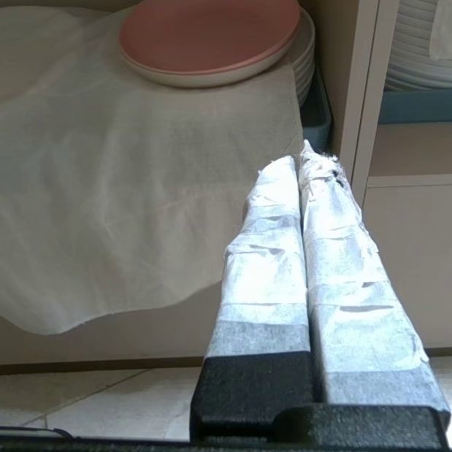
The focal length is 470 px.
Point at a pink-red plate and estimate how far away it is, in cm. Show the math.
Pixel: (209, 26)
Edge pixels: (119, 37), (299, 13)
Size in pixels = sqrt((299 - 119)^2 + (37 - 13)^2) = 182 px
Physical size ≈ 19.1 cm
Distance = focal length * physical size / size in pixels = 470 * 19.1 / 182 = 49.3 cm
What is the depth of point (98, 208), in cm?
46.4
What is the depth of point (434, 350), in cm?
71.5
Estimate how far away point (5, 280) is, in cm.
50.9
